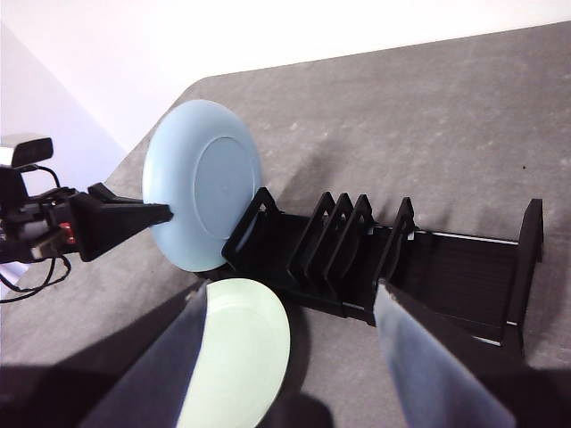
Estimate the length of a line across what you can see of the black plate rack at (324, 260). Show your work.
Actual size ~ 31.3 cm
Edges: (241, 219), (532, 277)
Size in the image = sqrt((532 - 241)**2 + (277 - 219)**2) = 297 px
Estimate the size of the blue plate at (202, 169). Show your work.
Actual size ~ 17.3 cm
Edges: (164, 253), (229, 110)
Size in the image = sqrt((229 - 164)**2 + (253 - 110)**2) = 157 px
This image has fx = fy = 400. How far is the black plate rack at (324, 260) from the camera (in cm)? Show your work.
Depth = focal length * actual size / size in the image = 400 * 31.3 / 297 = 42.2 cm
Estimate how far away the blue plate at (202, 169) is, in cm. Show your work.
Depth = focal length * actual size / size in the image = 400 * 17.3 / 157 = 44.1 cm
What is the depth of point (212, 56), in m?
0.97
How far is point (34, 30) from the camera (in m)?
1.20
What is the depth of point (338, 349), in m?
0.41
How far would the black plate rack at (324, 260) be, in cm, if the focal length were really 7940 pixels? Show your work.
Depth = focal length * actual size / size in the image = 7940 * 31.3 / 297 = 836.8 cm
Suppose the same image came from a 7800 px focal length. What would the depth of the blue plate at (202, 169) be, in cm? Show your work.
Depth = focal length * actual size / size in the image = 7800 * 17.3 / 157 = 859.5 cm
